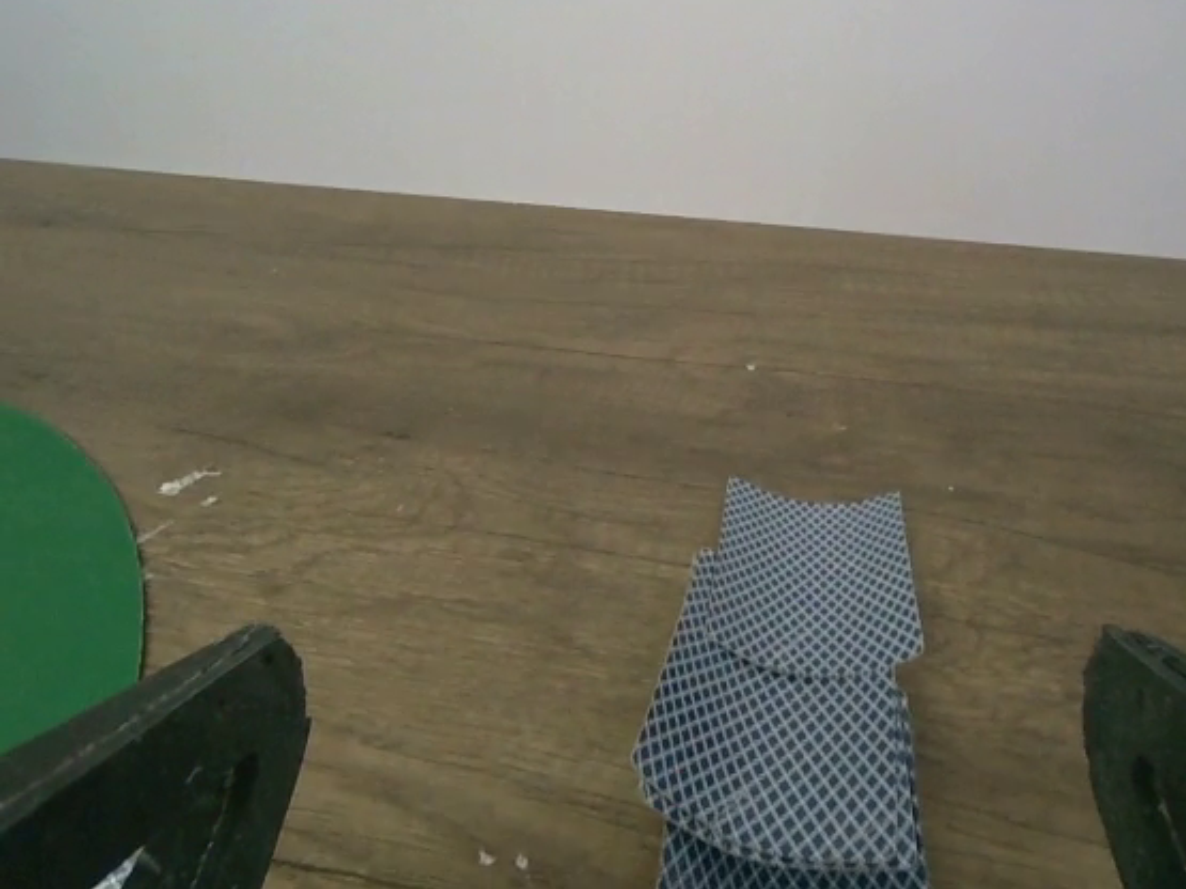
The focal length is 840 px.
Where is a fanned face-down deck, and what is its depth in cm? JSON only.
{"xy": [796, 712], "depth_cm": 21.0}
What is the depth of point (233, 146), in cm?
54.9
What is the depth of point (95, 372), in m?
0.35
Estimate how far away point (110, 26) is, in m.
0.52
